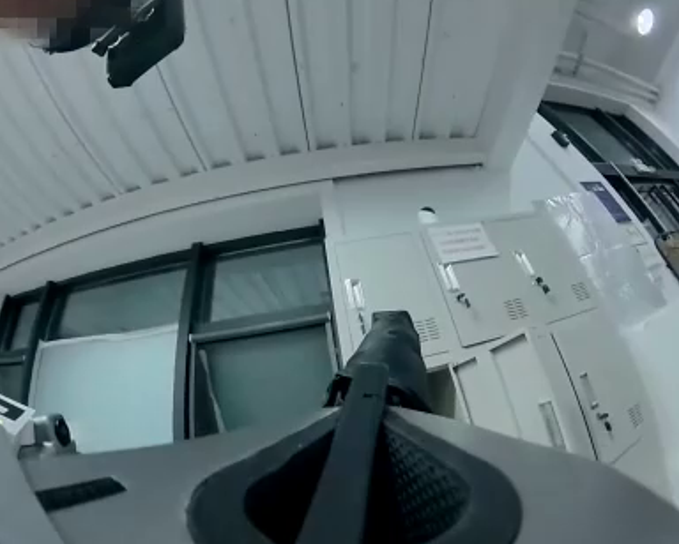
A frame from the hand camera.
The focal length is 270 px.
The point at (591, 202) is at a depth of 0.952 meters.
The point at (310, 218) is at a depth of 1.831 meters.
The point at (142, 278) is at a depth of 1.888 meters.
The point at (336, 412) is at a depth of 0.094 meters.
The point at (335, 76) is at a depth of 1.319 meters.
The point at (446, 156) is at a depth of 1.656 meters.
